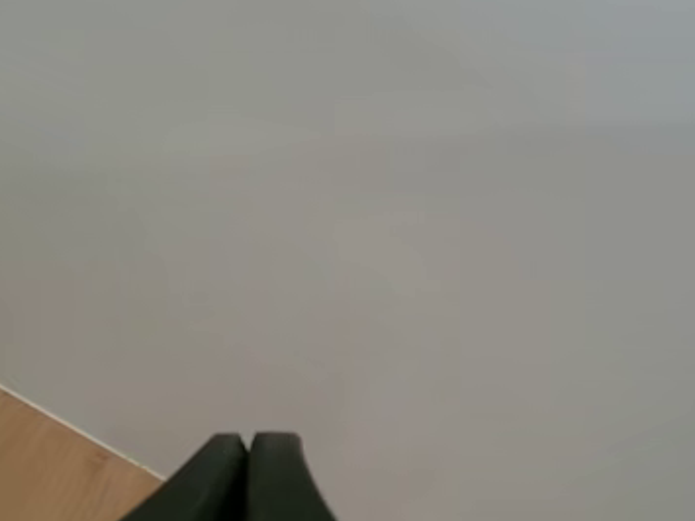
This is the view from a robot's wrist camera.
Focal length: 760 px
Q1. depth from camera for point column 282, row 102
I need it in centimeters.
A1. Close to 28.1 centimeters.

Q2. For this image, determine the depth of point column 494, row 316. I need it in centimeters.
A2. Point column 494, row 316 sits about 30.8 centimeters away.

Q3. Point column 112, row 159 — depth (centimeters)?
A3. Around 32.4 centimeters.

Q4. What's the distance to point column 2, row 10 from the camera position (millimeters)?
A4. Looks like 296 millimeters.

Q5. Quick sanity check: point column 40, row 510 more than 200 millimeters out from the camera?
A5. Yes.

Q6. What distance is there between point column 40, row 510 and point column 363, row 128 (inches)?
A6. 11.6 inches or so.

